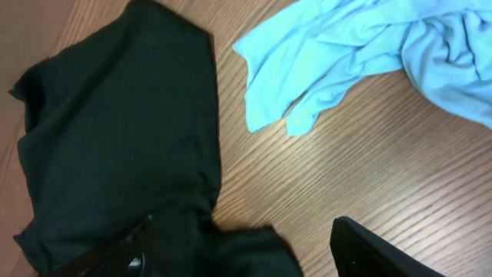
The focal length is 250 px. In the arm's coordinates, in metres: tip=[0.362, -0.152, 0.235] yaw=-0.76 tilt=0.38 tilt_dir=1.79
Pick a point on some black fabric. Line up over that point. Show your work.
Black fabric: at (118, 145)
Where the gripper would land: (303, 127)
Error right in the image: about -0.315 m
Error up in the image: about -0.054 m
Image right, in the arm's axes = (cos(yaw), sin(yaw)) = (cos(-0.76), sin(-0.76)) = (0.725, -0.689)
Image up, in the arm's axes = (-sin(yaw), cos(yaw)) = (0.689, 0.725)
Move = error right * image right + error up * image up = -0.315 * (0.725, -0.689) + (-0.054) * (0.689, 0.725) = (-0.266, 0.178) m
New position = tip + move = (0.362, -0.152) + (-0.266, 0.178) = (0.096, 0.026) m
Distance to move = sqrt((-0.266)^2 + 0.178^2) = 0.320 m
Lined up already (within 0.02 m)? 0.320 >= 0.02, so no
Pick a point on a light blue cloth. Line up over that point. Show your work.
Light blue cloth: at (330, 41)
Where the gripper would land: (303, 127)
Error right in the image: about 0.026 m
Error up in the image: about 0.095 m
Image right, in the arm's axes = (cos(yaw), sin(yaw)) = (cos(-0.76), sin(-0.76)) = (0.725, -0.689)
Image up, in the arm's axes = (-sin(yaw), cos(yaw)) = (0.689, 0.725)
Move = error right * image right + error up * image up = 0.026 * (0.725, -0.689) + 0.095 * (0.689, 0.725) = (0.084, 0.051) m
New position = tip + move = (0.362, -0.152) + (0.084, 0.051) = (0.446, -0.101) m
Distance to move = sqrt(0.084^2 + 0.051^2) = 0.098 m
Lined up already (within 0.02 m)? 0.098 >= 0.02, so no
